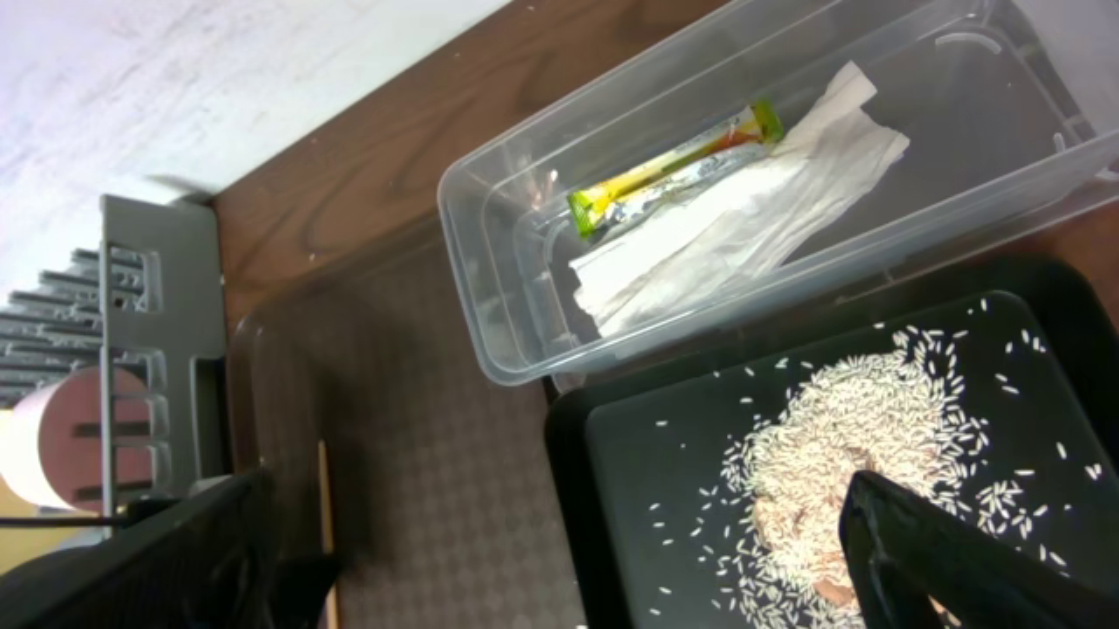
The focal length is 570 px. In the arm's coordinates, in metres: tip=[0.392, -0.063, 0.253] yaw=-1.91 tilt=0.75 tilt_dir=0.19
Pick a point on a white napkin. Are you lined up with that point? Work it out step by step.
White napkin: at (717, 238)
Spot straight below the gripper: (750, 457)
Gap right in the image ≈ -0.010 m
Gap up in the image ≈ 0.128 m
Image right, in the arm's axes = (cos(yaw), sin(yaw)) = (cos(-1.91), sin(-1.91)) = (-0.333, -0.943)
Image up, in the arm's axes = (-sin(yaw), cos(yaw)) = (0.943, -0.333)
Move = gap right × image right + gap up × image up = -0.010 × (-0.333, -0.943) + 0.128 × (0.943, -0.333) = (0.124, -0.033) m
Goal = tip + move = (0.392, -0.063) + (0.124, -0.033) = (0.516, -0.096) m
Length of the move = √(0.124² + (-0.033)²) = 0.128 m
Lined up (within 0.02 m)? 0.128 ≥ 0.02, so no
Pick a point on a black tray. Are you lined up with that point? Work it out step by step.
Black tray: at (607, 439)
Spot straight below the gripper: (750, 457)
Gap right in the image ≈ -0.087 m
Gap up in the image ≈ 0.009 m
Image right, in the arm's axes = (cos(yaw), sin(yaw)) = (cos(-1.91), sin(-1.91)) = (-0.333, -0.943)
Image up, in the arm's axes = (-sin(yaw), cos(yaw)) = (0.943, -0.333)
Move = gap right × image right + gap up × image up = -0.087 × (-0.333, -0.943) + 0.009 × (0.943, -0.333) = (0.037, 0.079) m
Goal = tip + move = (0.392, -0.063) + (0.037, 0.079) = (0.429, 0.016) m
Length of the move = √(0.037² + 0.079²) = 0.087 m
Lined up (within 0.02 m)? 0.087 ≥ 0.02, so no
